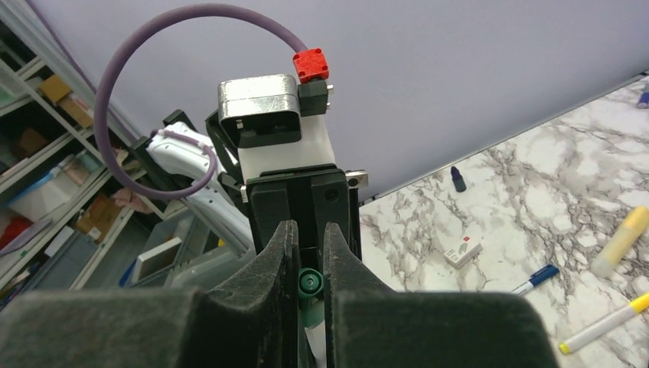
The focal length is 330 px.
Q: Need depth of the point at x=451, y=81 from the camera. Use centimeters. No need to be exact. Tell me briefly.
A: The point at x=451, y=81 has a depth from the camera of 69 centimeters.
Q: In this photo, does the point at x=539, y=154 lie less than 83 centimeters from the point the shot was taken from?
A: yes
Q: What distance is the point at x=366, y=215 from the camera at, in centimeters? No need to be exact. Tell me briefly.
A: The z-distance from the camera to the point at x=366, y=215 is 75 centimeters.
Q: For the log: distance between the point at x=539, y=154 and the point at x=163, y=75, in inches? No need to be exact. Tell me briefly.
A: The 3D distance between the point at x=539, y=154 and the point at x=163, y=75 comes to 29 inches.
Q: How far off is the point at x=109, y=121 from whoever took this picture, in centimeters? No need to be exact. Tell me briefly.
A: The point at x=109, y=121 lies at roughly 67 centimeters from the camera.
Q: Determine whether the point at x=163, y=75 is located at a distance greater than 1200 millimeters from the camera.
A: no
